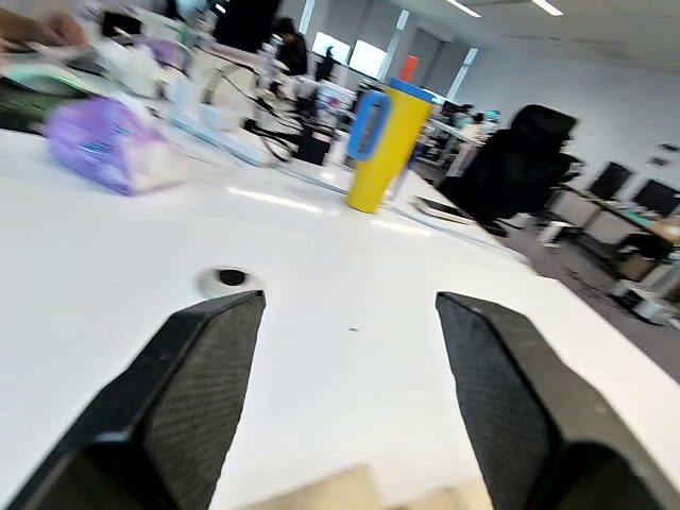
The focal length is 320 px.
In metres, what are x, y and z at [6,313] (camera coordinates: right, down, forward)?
(-0.211, 0.022, 0.197)

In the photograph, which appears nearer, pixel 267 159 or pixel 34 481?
pixel 34 481

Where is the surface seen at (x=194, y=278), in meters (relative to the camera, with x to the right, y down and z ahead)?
(-0.134, 0.001, 0.284)

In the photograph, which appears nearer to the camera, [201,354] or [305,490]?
[201,354]

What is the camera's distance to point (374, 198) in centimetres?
58.8

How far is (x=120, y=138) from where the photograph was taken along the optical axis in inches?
13.68

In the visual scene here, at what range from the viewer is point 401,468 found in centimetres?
21.0

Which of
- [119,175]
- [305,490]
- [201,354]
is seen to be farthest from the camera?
[119,175]

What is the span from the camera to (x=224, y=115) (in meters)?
0.59

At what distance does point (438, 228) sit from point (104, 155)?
55.9 cm

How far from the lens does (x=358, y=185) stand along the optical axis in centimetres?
58.0

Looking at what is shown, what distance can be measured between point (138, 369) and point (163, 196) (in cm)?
38.9

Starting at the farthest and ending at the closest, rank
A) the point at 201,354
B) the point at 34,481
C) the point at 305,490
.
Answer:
the point at 305,490 → the point at 201,354 → the point at 34,481

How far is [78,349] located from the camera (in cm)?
19.6

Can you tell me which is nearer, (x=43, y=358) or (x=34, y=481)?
(x=34, y=481)

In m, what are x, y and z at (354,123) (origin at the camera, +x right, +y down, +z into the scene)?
(0.012, -0.240, 0.502)

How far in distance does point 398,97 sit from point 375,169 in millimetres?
113

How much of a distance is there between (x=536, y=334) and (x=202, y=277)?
27.7cm

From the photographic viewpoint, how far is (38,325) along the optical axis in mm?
199

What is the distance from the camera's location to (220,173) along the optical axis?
50.4cm

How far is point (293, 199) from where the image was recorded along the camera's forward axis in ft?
1.73

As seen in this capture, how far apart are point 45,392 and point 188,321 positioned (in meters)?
0.17

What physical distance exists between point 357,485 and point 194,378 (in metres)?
0.14
